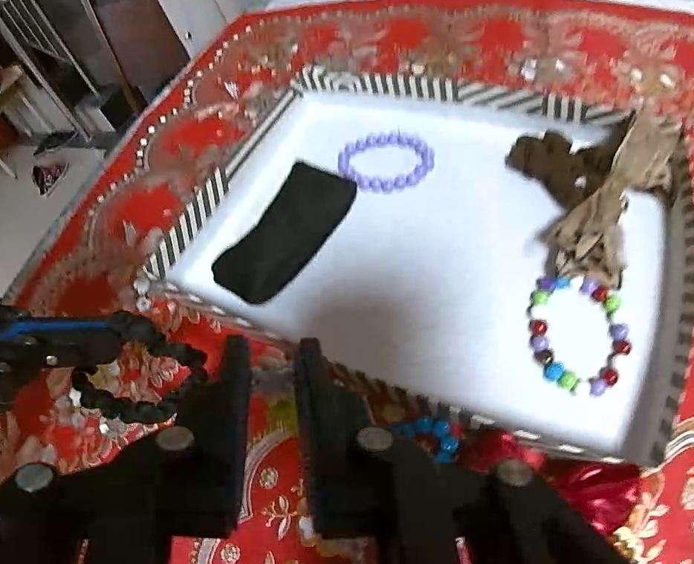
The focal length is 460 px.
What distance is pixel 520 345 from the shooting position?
23.9 cm

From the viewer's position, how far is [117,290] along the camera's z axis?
0.337 metres

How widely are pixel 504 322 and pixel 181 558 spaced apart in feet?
0.741

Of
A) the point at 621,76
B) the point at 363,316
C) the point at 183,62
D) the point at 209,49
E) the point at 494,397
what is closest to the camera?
the point at 494,397

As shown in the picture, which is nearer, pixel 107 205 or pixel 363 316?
pixel 363 316

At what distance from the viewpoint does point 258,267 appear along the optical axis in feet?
0.913

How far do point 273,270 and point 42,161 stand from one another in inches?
100.14

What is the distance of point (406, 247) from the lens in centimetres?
29.1

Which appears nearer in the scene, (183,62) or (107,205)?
(107,205)

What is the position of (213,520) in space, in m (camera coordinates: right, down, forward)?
(-0.020, 0.039, 0.064)

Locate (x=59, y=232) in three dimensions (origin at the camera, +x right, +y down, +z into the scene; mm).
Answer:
(-299, -47, 407)

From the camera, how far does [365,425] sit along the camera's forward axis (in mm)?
88

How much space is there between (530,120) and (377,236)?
148 millimetres

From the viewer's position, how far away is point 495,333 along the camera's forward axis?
0.247 meters

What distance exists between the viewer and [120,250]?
14.33 inches

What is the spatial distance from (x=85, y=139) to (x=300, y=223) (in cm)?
234.0

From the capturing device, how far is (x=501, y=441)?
191 mm

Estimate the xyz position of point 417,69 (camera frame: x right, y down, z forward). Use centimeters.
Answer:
(7.4, -19.8, 39.7)

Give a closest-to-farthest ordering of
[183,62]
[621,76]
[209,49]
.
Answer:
1. [621,76]
2. [209,49]
3. [183,62]

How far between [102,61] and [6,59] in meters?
0.678

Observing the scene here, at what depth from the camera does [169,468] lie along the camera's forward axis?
0.071 meters

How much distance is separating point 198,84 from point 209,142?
5.22 inches

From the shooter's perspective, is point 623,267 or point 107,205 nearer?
point 623,267
